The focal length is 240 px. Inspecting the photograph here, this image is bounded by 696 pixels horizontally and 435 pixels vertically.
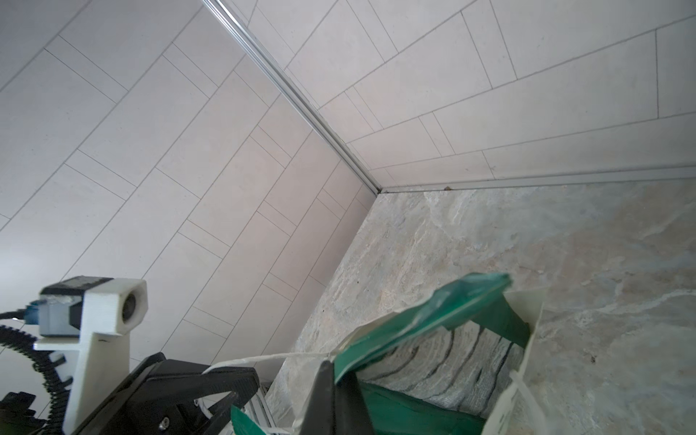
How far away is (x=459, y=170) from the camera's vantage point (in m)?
0.614

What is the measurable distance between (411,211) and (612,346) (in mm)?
457

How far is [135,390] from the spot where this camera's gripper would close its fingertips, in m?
0.183

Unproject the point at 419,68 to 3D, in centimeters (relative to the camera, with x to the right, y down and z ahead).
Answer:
(15.9, -29.5, 46.2)

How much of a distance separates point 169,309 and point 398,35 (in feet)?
2.532

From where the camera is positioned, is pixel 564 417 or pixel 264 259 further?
pixel 264 259

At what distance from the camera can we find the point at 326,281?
86.6 centimetres

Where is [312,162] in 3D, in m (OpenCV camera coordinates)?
(-0.075, -0.217, 0.788)

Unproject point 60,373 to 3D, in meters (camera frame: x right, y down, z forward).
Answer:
(-0.190, 0.089, 0.167)

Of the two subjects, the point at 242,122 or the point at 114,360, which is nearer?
the point at 114,360

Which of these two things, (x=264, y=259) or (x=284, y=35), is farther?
(x=264, y=259)

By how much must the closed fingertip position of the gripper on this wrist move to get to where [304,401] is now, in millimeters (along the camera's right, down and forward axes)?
(-74, 334, 506)

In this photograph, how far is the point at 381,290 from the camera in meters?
0.619

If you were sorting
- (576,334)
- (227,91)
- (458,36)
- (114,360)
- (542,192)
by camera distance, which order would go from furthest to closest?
1. (227,91)
2. (542,192)
3. (458,36)
4. (576,334)
5. (114,360)

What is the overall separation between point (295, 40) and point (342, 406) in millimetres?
695

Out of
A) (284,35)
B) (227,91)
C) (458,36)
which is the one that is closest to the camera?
(458,36)

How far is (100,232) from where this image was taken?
55.1 centimetres

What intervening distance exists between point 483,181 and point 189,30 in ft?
2.570

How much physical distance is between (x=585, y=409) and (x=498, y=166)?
0.424 metres

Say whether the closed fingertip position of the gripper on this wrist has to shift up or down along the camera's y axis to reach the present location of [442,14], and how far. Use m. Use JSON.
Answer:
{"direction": "up", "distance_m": 0.365}

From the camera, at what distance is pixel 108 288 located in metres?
0.174

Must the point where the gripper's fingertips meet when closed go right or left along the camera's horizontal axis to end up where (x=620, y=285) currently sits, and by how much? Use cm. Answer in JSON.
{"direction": "right", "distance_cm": 38.3}

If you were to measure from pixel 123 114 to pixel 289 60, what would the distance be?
40.4cm

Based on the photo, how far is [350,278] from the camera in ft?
2.393

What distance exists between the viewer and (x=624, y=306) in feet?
1.032

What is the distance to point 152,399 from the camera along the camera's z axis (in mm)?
181

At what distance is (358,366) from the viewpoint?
0.087m
